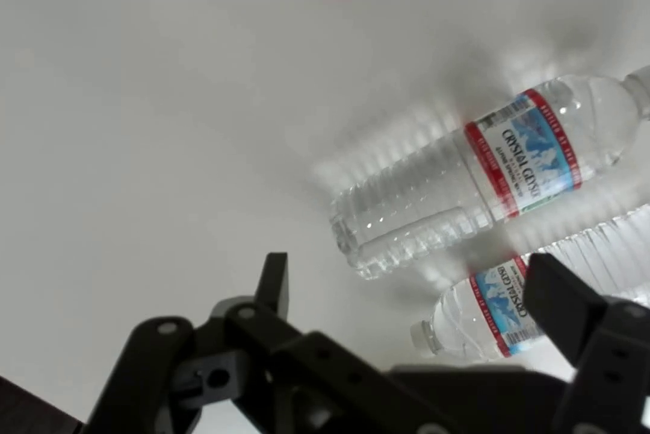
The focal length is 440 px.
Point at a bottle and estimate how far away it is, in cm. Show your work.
Location: (525, 154)
Endpoints: (483, 117), (526, 211)
Apparent span = sqrt((526 - 483)^2 + (211 - 117)^2) = 103 px
True span: about 5.8 cm
Distance from the camera = focal length * true span / apparent span = 440 * 5.8 / 103 = 24.8 cm
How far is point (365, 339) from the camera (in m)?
0.397
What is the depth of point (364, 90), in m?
0.276
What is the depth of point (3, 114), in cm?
29.1
